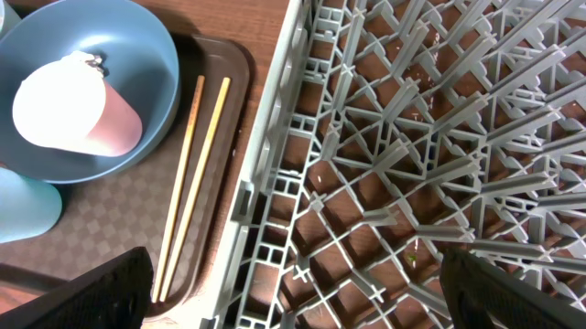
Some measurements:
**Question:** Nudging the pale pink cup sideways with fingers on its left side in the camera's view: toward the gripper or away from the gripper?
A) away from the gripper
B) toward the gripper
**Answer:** B

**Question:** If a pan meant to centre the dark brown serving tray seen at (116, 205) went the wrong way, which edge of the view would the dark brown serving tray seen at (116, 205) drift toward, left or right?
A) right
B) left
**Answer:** B

